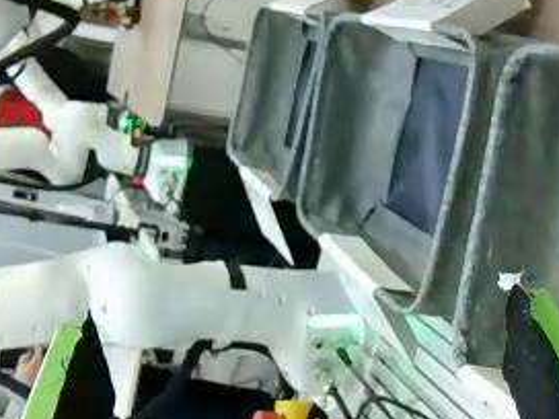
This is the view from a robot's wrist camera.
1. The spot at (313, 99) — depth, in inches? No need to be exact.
approximately 30 in
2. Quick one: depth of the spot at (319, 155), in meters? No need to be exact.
approximately 0.77 m
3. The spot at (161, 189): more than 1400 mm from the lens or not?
yes
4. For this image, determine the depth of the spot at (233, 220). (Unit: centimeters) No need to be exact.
approximately 211 cm
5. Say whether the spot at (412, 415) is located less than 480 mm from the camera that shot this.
no
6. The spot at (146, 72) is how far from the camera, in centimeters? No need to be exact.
approximately 233 cm
